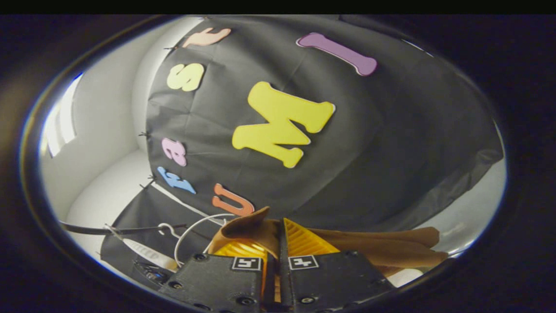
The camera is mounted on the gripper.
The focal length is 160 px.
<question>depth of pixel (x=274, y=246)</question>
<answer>The depth is 92 millimetres.</answer>
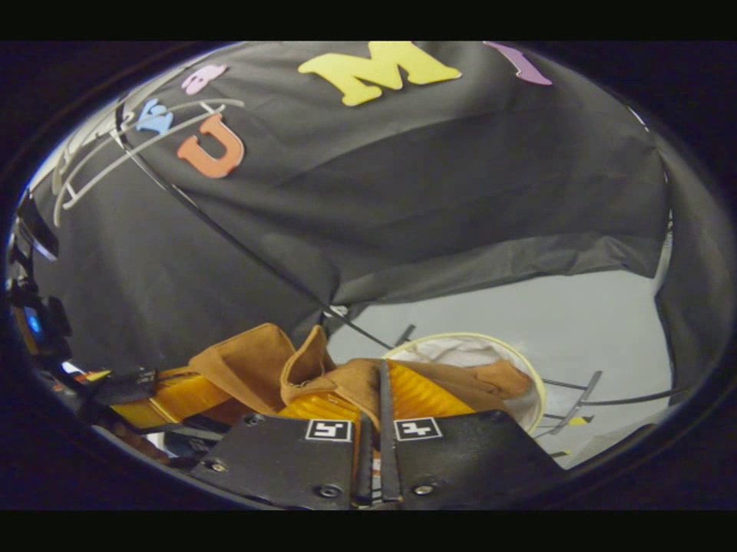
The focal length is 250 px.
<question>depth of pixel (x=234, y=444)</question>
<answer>The depth is 56 millimetres.</answer>
